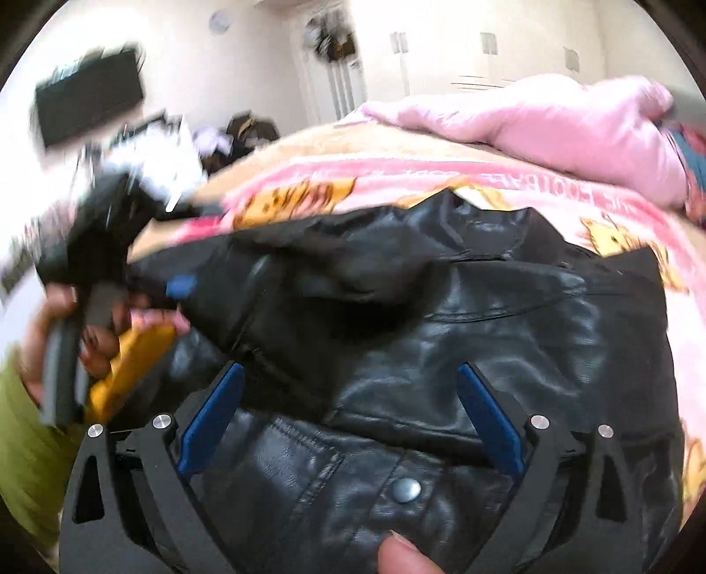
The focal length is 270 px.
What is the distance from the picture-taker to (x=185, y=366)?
207 mm

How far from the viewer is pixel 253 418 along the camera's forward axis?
0.563 feet

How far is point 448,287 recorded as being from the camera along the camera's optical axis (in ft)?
0.761

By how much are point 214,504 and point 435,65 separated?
2.730 metres

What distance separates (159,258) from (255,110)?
2.555 metres

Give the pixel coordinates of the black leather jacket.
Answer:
[463,336]

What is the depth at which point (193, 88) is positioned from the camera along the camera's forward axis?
143.7 cm

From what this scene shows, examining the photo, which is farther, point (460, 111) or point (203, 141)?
point (203, 141)

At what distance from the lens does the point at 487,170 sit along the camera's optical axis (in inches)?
18.59

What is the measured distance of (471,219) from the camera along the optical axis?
12.95 inches

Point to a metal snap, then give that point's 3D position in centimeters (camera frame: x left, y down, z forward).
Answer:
[407, 490], at (-3.3, 11.6, 12.3)

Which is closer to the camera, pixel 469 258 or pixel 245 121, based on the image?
pixel 469 258

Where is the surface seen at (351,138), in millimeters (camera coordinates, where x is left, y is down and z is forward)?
(-5, -610, 971)

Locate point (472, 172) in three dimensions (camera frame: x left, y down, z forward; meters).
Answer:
(-0.247, -0.240, 0.475)

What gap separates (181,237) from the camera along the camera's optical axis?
18.53 inches

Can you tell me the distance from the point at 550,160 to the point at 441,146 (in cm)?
36.4

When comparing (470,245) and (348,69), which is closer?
(470,245)

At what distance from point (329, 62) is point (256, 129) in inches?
57.77

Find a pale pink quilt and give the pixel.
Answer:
(574, 128)

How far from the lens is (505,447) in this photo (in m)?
0.067
